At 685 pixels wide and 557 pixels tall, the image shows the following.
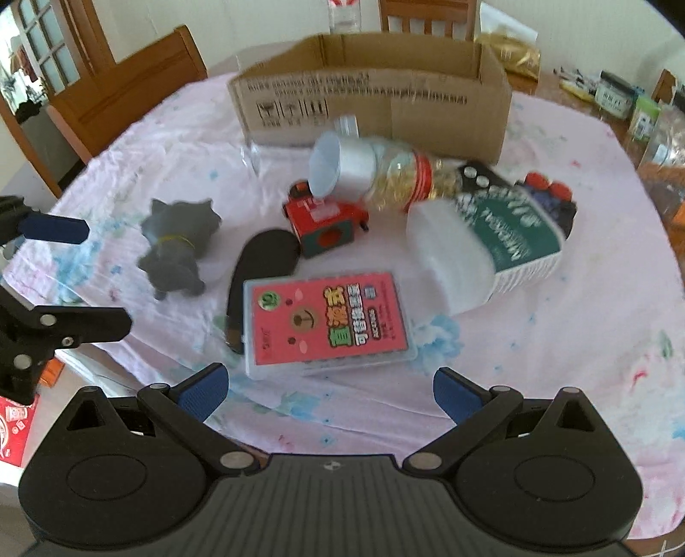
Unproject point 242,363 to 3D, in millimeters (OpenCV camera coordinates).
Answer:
(-50, 39, 172)

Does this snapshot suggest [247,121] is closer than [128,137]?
Yes

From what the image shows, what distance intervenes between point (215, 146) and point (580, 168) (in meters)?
0.40

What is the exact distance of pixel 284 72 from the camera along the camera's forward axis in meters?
0.32

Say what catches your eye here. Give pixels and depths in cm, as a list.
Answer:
- white-capped pill bottle (376, 172): 15.8 cm
- pink card box (327, 319): 16.4 cm
- open cardboard box (372, 92): 21.8 cm
- green label (483, 249): 14.6 cm
- red toy train (327, 221): 18.9 cm

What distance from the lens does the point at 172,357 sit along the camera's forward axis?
177mm

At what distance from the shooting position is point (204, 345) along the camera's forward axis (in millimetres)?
181

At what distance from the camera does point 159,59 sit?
487mm

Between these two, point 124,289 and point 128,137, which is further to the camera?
point 128,137

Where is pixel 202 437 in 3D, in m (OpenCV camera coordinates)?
(-0.029, 0.032, 0.062)

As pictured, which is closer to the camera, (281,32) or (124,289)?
(124,289)

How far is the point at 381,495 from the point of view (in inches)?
1.83

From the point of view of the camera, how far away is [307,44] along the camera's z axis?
34.2cm

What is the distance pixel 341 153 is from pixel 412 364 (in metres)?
0.11

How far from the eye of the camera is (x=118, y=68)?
42.0 cm

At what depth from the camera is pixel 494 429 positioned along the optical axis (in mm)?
65

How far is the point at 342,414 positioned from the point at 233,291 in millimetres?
97

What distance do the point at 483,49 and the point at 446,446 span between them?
0.47 metres
